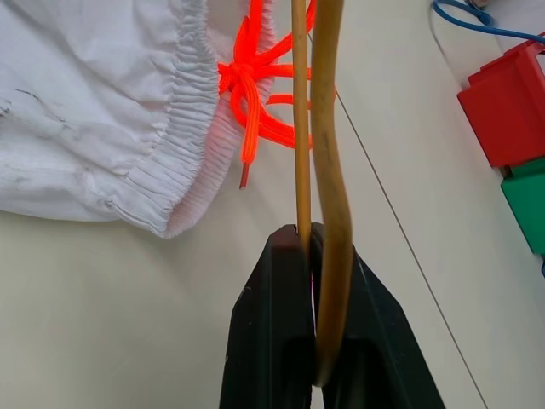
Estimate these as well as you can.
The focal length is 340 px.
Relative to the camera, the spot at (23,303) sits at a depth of 124 mm.
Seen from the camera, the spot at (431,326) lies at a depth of 280 mm.
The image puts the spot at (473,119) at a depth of 427 mm.
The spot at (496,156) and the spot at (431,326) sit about 275 mm from each other.
